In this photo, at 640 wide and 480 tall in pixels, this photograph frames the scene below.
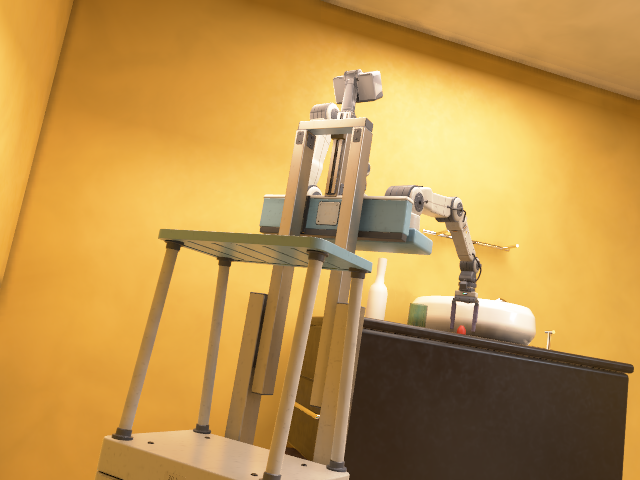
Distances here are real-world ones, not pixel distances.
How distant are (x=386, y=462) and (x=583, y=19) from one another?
233.5 cm

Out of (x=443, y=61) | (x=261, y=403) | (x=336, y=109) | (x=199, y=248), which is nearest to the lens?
(x=199, y=248)

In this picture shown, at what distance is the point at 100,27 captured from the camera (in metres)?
2.791

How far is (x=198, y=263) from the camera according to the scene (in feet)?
9.111

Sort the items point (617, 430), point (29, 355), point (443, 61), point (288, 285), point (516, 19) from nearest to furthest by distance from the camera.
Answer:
point (288, 285) → point (617, 430) → point (29, 355) → point (516, 19) → point (443, 61)

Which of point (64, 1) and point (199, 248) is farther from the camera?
point (64, 1)

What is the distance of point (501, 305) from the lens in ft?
7.789

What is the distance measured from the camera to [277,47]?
119.12 inches

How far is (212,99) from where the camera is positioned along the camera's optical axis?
2.896 meters

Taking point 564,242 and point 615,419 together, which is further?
point 564,242

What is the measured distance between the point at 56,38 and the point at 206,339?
4.944 ft

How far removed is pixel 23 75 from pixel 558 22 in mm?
2505

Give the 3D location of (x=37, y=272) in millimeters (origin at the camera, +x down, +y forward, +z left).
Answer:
(143, 2581, 1241)

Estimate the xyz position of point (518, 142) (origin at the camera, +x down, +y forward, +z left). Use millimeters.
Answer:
(-557, 3358, -1135)

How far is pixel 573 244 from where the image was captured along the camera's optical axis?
3.373m

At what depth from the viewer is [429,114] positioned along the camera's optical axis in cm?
322.1

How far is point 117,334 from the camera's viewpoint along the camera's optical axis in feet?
8.658

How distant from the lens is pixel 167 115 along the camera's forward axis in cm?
282.5

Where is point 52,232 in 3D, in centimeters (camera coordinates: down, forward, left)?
(-3.3, 261.8, 119.2)

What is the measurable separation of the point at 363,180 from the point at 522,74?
212.8 cm

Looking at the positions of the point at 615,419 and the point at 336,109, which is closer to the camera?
the point at 336,109

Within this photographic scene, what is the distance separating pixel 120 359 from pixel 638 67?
3.131 meters

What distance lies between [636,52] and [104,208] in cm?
284.9
